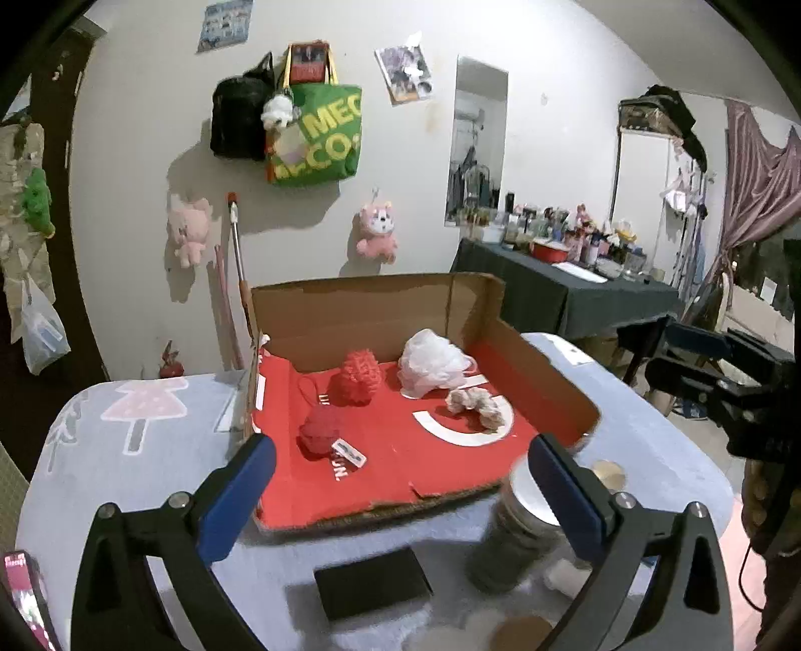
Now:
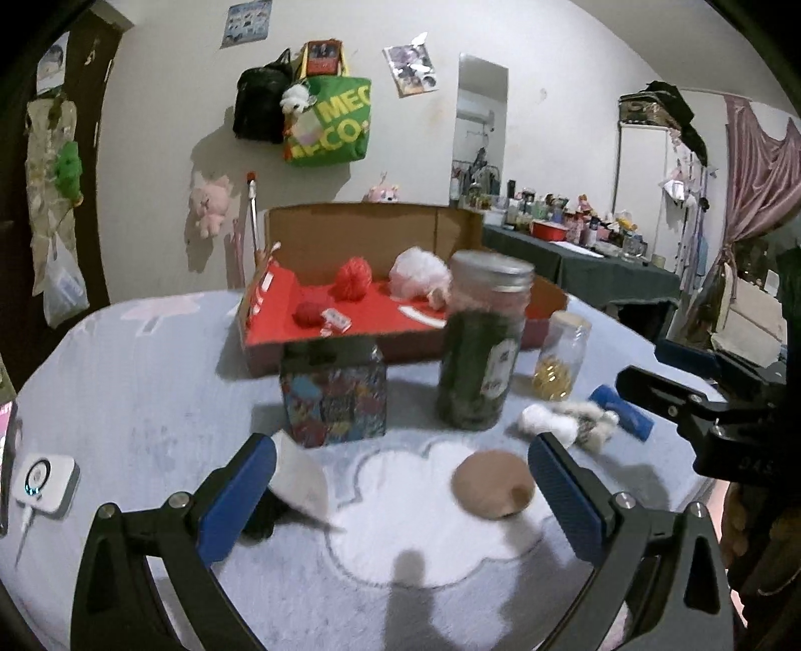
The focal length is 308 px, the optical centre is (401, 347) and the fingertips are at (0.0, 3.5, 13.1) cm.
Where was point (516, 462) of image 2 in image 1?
[542, 627]
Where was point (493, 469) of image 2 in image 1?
[523, 639]
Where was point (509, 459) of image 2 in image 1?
[539, 623]
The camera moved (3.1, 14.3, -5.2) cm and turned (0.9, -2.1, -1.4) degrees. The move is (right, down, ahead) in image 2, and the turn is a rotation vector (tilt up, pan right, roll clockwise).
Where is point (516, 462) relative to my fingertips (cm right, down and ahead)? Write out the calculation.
In image 1: (542, 627)
Lens distortion: too large to triangulate
Depth ≈ 18.8 cm
Right of the camera ≈ 7.8 cm
Down from the camera ≈ 7.8 cm
From the fingertips = (right, down, depth) - fingertips = (7.8, 7.8, 18.8) - (0.0, 3.5, 13.1) = (7.8, 4.3, 5.7) cm
Would the fingertips close on that exact spot? no
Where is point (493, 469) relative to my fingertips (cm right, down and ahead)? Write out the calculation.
In image 1: (523, 639)
Lens distortion: too large to triangulate
Depth ≈ 18.0 cm
Right of the camera ≈ 5.9 cm
Down from the camera ≈ 7.8 cm
From the fingertips = (right, down, depth) - fingertips = (5.9, 7.8, 18.0) - (0.0, 3.5, 13.1) = (5.9, 4.3, 4.9) cm
Would the fingertips close on that exact spot? no
